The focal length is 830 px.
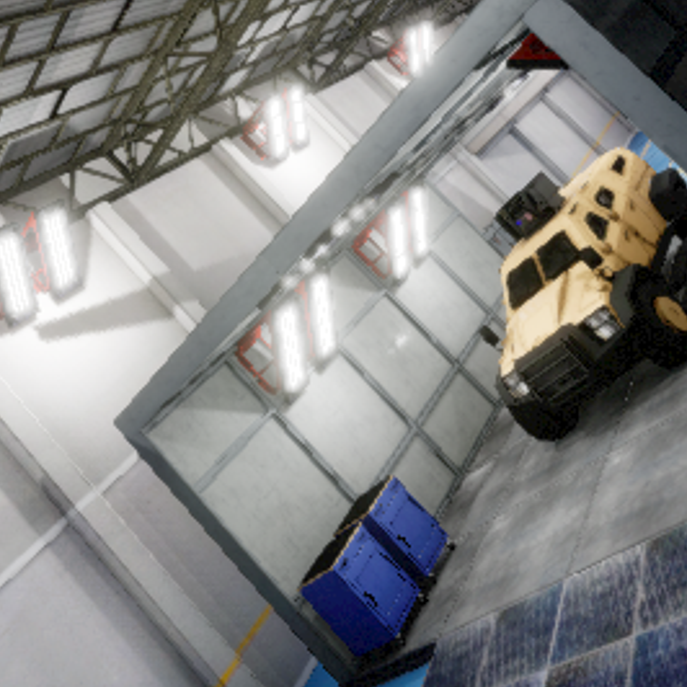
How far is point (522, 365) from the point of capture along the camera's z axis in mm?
11174

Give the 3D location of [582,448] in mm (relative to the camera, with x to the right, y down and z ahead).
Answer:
(2934, 1178, 11157)

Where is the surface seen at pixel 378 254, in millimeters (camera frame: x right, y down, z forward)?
(642, -1808, 16155)

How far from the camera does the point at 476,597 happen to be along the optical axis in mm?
10222

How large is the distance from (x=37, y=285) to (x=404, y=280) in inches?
264

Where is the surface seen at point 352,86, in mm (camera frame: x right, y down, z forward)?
(260, -7484, 23128)

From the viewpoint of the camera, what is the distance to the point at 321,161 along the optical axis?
20.3 m

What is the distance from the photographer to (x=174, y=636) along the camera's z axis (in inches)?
484

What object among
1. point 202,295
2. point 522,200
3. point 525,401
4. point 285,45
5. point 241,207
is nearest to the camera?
point 525,401

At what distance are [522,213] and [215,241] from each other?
6847mm

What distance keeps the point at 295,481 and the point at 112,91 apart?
7462 millimetres

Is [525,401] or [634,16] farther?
[525,401]

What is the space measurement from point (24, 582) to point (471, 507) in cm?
623

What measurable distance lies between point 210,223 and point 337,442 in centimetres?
606

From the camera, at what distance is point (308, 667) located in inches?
532

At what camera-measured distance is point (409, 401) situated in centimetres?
1454

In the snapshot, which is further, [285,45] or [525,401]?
[285,45]

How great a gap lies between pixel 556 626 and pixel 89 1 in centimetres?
945

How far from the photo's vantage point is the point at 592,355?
34.7 ft

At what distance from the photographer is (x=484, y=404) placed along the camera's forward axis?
15653mm

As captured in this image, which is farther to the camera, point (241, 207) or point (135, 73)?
point (241, 207)

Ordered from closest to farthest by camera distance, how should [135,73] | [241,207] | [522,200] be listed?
[522,200], [135,73], [241,207]

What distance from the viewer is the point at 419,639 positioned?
10612 mm
